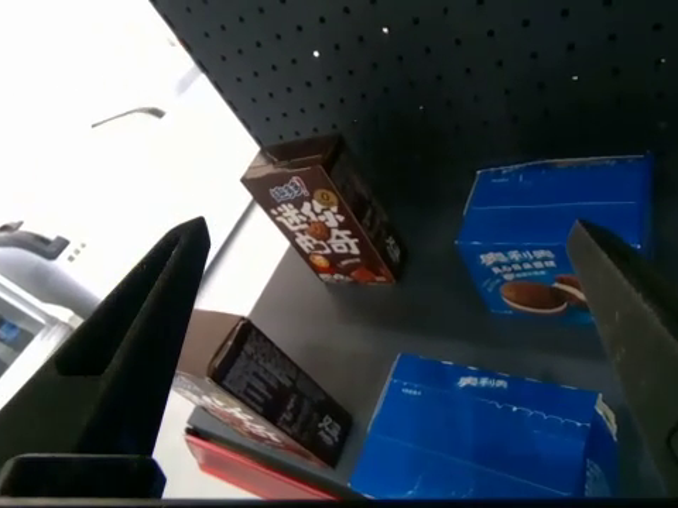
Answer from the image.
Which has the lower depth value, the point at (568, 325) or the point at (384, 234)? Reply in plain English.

I'd say the point at (568, 325).

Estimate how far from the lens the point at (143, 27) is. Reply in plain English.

I'd estimate 229.9cm.

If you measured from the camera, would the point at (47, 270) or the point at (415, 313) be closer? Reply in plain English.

The point at (415, 313) is in front.

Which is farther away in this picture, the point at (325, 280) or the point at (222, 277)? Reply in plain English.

Farther: the point at (222, 277)

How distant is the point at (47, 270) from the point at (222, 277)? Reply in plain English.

It's about 58.9cm.

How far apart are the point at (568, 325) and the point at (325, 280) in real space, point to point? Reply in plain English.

approx 23.9cm

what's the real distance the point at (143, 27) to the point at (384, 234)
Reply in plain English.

240.2cm or so.

